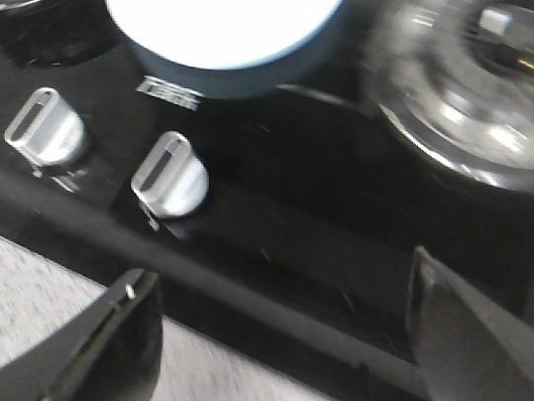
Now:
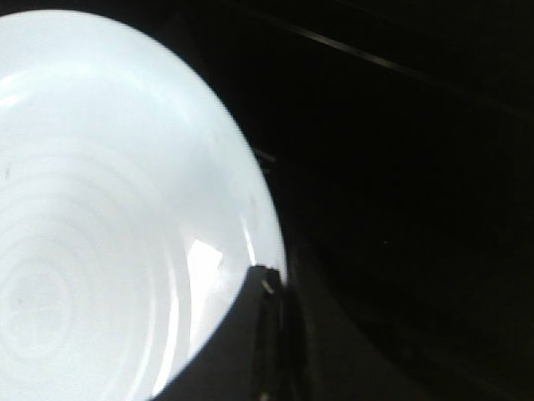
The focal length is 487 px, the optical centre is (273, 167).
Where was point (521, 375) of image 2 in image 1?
[339, 190]
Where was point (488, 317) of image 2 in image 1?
[322, 164]
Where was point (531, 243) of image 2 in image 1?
[345, 126]
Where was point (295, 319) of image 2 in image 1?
on the gripper
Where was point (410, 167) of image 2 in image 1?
[281, 94]
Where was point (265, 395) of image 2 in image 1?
on the gripper
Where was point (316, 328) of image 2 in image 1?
on the gripper
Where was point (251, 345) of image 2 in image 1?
on the gripper
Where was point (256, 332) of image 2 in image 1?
on the gripper
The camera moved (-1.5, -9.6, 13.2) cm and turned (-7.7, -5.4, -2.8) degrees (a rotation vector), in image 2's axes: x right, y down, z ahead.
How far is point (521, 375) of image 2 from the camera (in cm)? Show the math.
In image 1: (339, 190)
Lens distortion: small
Corrected for the turn = (339, 190) rotated by (7.7, 5.4, 2.8) degrees = (387, 129)
Parallax in y = 129 - 375 = -246 px
Pixels from centre = 129 - 167 = -38 px
Depth = (focal length * move down - pixels from centre * move ahead) / parallax = (487 * (-9.6) - (-38) * 13.2) / (-246) = (-4675.2 - (-501.6)) / (-246) = -4173.6 / (-246) = 17.0 cm
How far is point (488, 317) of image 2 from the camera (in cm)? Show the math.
In image 1: (322, 164)
Lens distortion: small
Corrected for the turn = (322, 164) rotated by (7.7, 5.4, 2.8) degrees = (371, 101)
Parallax in y = 101 - 317 = -216 px
Pixels from centre = 101 - 167 = -66 px
Depth = (focal length * move down - pixels from centre * move ahead) / parallax = (487 * (-9.6) - (-66) * 13.2) / (-216) = (-4675.2 - (-871.2)) / (-216) = -3804 / (-216) = 17.6 cm
